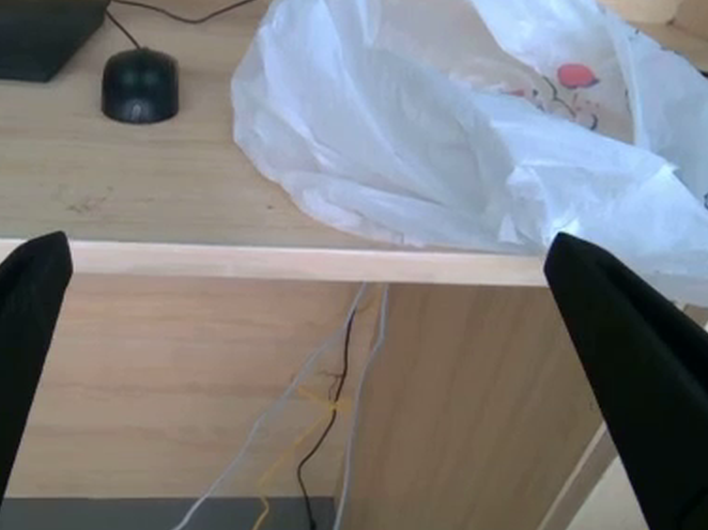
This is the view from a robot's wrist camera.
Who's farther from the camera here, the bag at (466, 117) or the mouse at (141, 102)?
the mouse
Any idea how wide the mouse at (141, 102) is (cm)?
5.0 centimeters
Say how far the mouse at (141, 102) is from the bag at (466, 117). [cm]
23.6 centimeters
